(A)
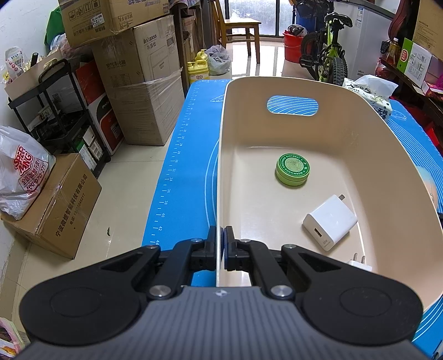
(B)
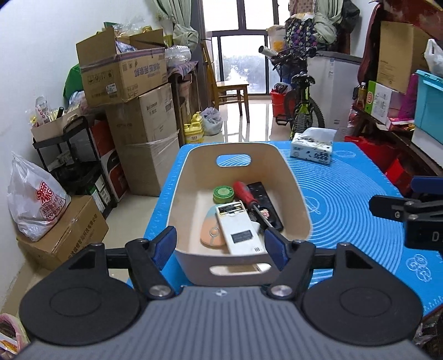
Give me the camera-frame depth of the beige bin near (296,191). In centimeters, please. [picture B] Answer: 32.5
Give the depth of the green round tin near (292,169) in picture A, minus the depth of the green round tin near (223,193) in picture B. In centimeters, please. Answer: -20.4
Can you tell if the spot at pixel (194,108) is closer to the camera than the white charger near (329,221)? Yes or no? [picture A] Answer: no
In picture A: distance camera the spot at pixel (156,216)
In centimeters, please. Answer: 25.7
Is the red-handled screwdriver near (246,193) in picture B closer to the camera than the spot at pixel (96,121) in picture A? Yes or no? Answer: yes
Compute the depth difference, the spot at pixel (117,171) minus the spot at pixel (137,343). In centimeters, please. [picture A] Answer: 91.8
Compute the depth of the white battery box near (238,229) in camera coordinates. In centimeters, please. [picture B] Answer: 34.8
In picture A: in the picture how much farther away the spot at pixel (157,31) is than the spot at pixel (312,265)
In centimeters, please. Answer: 63.5
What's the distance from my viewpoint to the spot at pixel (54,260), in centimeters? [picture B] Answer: 62.1
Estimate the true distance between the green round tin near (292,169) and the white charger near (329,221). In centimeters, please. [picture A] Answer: 9.2
